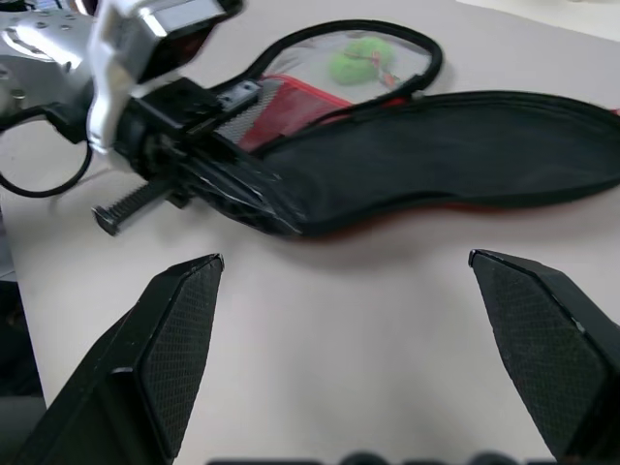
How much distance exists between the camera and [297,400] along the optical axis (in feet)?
0.595

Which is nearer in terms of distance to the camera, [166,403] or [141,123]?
[166,403]

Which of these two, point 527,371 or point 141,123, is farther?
point 141,123

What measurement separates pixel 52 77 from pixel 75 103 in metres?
0.019

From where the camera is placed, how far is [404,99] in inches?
13.13

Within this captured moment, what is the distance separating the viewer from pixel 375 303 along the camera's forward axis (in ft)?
0.693

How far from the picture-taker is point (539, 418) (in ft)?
0.246

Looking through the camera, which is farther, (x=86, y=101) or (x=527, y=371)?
(x=86, y=101)

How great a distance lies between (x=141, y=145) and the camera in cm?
20.5

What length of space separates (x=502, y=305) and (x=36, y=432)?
9.2cm

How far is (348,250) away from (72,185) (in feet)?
0.748

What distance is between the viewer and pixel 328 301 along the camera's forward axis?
0.704 feet

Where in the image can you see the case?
[464, 135]

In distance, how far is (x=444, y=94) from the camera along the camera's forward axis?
326mm

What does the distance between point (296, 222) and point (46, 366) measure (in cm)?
16.0

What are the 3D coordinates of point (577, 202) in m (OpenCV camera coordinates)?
(0.180, -0.019, 0.251)

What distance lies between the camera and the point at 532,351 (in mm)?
77

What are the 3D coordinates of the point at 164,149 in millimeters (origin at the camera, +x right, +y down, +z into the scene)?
(-74, -44, 201)
